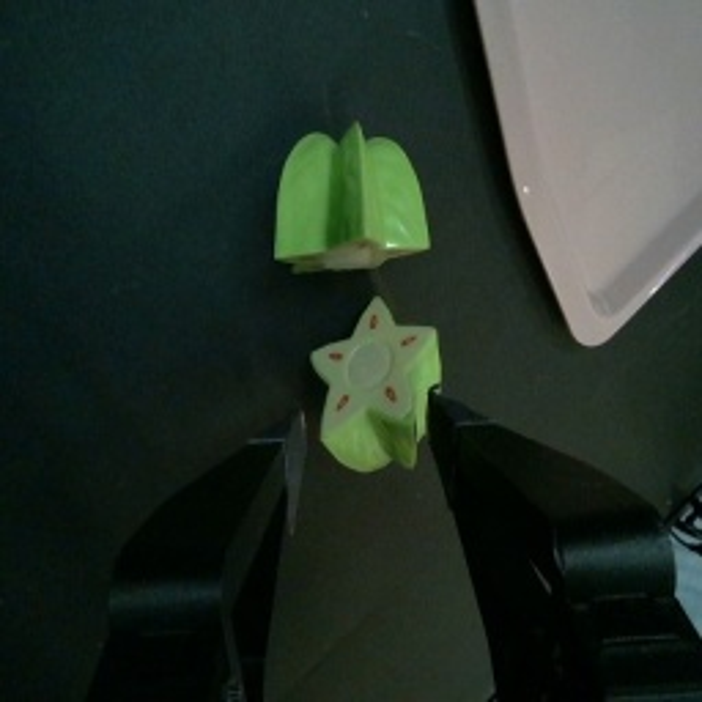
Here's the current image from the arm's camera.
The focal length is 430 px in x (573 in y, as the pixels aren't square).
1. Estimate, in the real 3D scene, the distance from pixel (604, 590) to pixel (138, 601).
roughly 7.7 centimeters
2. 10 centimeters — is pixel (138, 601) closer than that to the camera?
yes
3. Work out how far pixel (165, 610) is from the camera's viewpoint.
roughly 6.9 centimeters
